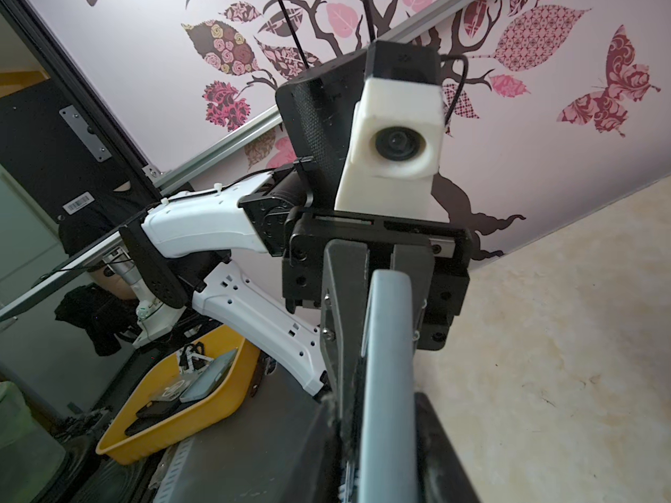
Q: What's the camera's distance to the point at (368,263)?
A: The point at (368,263) sits about 168 millimeters away.
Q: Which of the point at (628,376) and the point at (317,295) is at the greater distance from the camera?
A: The point at (628,376) is further away.
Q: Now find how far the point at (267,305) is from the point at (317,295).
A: Just about 296 millimeters.
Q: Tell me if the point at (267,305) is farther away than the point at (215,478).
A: No.
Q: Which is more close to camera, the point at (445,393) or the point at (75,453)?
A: The closer one is the point at (445,393).
